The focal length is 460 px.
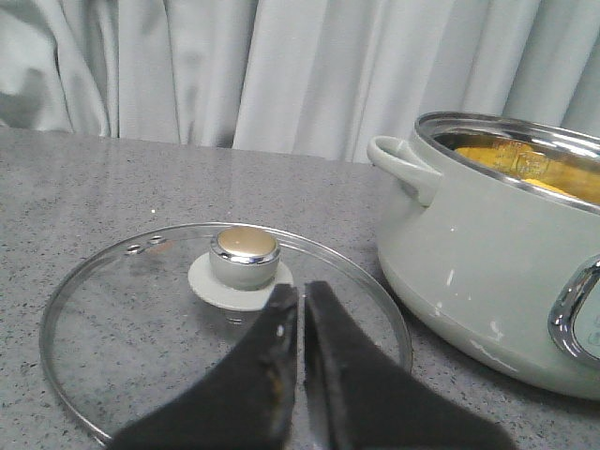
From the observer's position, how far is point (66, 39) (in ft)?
1.854

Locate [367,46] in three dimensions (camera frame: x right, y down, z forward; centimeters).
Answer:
(9.4, -22.2, 64.6)

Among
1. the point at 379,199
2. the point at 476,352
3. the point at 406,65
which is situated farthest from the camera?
the point at 406,65

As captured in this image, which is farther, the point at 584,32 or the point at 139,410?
the point at 584,32

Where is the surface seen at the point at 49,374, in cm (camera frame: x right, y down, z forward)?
(-13.8, 9.2, 25.6)

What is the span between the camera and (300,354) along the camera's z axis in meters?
0.105

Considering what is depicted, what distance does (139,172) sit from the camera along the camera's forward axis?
534 mm

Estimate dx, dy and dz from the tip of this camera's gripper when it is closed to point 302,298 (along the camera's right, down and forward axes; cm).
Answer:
(0.2, 3.2, 21.0)

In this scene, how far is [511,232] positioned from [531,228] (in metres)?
0.011

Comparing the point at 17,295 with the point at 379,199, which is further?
the point at 379,199

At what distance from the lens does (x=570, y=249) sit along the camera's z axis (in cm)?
25.8

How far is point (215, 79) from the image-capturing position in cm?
61.4

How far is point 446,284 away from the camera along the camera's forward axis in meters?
0.304

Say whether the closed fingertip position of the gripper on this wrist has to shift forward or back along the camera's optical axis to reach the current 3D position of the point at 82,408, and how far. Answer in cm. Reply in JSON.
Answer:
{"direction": "forward", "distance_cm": 12.9}

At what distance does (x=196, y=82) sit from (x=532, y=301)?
1.645ft

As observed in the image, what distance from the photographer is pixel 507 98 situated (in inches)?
27.61

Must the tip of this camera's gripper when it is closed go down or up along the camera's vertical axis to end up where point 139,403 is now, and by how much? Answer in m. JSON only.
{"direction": "down", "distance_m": 0.075}

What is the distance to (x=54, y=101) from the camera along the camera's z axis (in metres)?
0.583

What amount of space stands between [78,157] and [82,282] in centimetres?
25.0

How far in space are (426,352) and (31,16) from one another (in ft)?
1.896

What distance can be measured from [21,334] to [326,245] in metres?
0.262

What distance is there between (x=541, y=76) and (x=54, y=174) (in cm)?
68.0

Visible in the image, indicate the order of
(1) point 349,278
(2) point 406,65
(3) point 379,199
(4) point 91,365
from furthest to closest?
(2) point 406,65 > (3) point 379,199 > (1) point 349,278 > (4) point 91,365

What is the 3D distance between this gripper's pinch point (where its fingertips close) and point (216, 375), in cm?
4.8

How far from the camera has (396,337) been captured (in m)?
0.342

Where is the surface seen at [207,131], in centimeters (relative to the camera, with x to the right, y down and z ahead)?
(-13.0, -10.4, 64.8)

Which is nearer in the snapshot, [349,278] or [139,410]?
[139,410]
